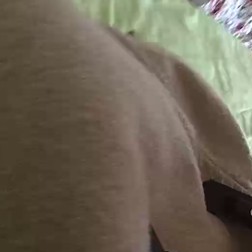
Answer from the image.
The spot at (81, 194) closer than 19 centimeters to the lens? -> yes
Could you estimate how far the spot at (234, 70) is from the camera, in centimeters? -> about 56.7 centimeters
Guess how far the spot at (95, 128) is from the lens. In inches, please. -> about 3.7 inches
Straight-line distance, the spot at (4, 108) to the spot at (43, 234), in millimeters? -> about 41 millimeters
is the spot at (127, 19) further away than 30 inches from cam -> no
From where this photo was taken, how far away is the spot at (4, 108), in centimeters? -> about 8.8 centimeters
